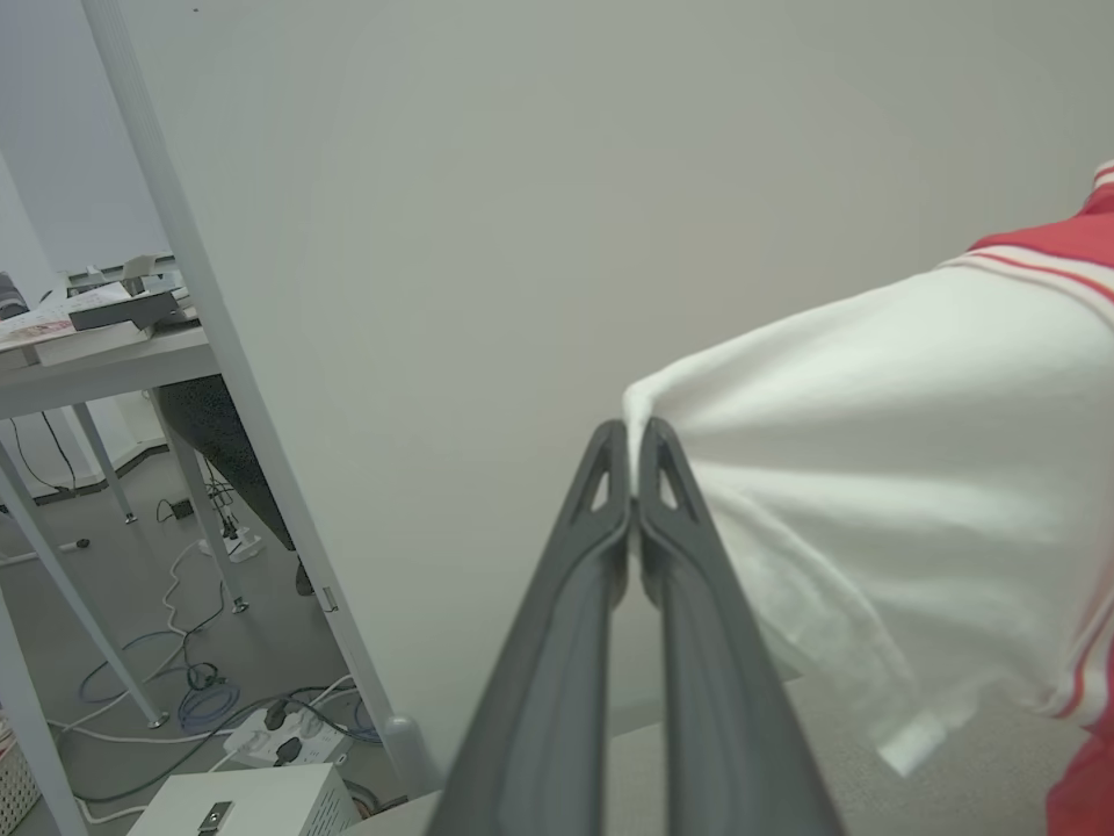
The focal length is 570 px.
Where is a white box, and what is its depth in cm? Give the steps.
Pixel: (241, 802)
Edges: (152, 799), (352, 799)
Size in pixels = 352 - 152 = 200 px
Real size ≈ 27.2 cm
Distance = focal length * real size / size in pixels = 570 * 27.2 / 200 = 77.5 cm
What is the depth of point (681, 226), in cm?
54.9
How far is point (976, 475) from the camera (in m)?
0.141
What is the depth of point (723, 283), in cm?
57.6
